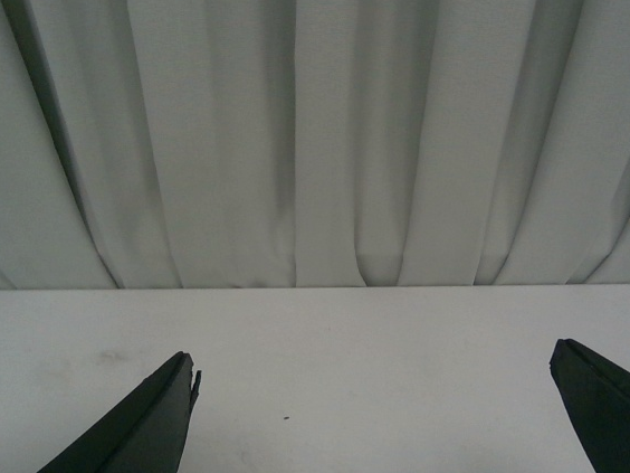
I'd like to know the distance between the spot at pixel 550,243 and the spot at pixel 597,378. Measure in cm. 46.6
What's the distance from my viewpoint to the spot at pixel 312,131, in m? 0.420
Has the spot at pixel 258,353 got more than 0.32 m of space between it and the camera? yes
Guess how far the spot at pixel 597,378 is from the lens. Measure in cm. 8.4
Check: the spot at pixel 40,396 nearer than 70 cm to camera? yes
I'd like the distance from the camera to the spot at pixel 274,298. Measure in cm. 53.4
